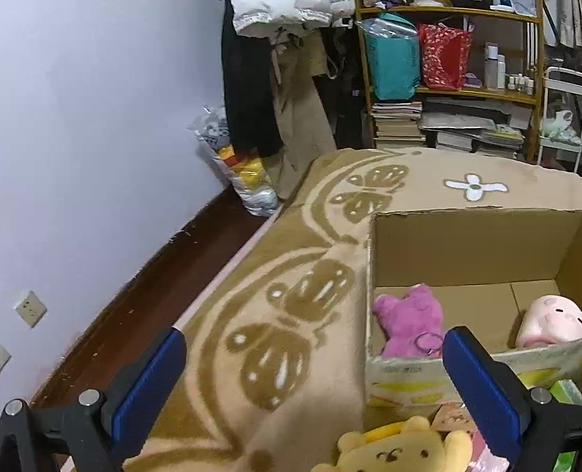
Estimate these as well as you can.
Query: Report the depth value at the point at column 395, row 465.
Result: 164 mm
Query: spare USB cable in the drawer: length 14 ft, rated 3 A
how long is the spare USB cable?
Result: 14 ft
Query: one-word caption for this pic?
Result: Bedroom
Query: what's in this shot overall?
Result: A gripper's two dark jaws in front of an open cardboard box with plush toys in and near it on a beige patterned surface, with clothes and a cluttered shelf behind.
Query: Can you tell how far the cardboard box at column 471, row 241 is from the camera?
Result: 274 mm
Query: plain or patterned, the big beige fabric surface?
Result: Patterned
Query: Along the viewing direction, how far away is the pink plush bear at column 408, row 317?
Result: 260 mm
